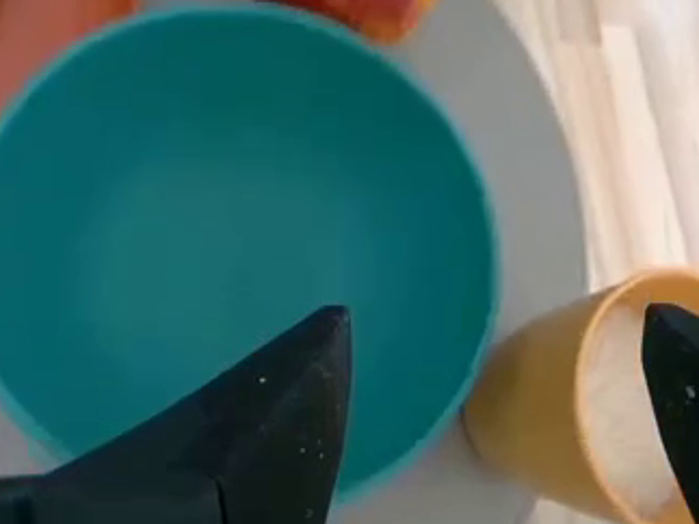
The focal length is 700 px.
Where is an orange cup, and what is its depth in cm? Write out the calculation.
Location: (607, 399)
Edges: (571, 507), (654, 268)
Apparent size = sqrt((654 - 571)^2 + (507 - 268)^2) = 253 px
True size ≈ 7.6 cm
Distance from the camera = focal length * true size / apparent size = 700 * 7.6 / 253 = 21.0 cm
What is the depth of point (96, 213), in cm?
22.6
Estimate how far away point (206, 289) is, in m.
0.241
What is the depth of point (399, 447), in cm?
20.4
